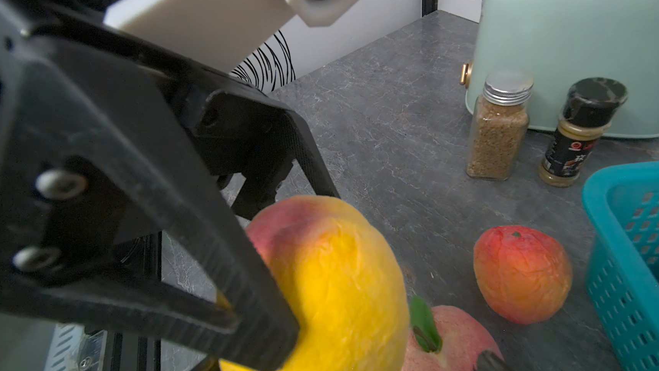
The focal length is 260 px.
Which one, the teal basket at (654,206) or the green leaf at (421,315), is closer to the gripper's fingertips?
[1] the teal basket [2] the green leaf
2
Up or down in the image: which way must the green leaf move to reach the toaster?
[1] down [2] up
2
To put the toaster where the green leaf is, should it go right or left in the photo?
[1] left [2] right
1
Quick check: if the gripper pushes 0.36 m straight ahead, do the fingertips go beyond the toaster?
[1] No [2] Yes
2
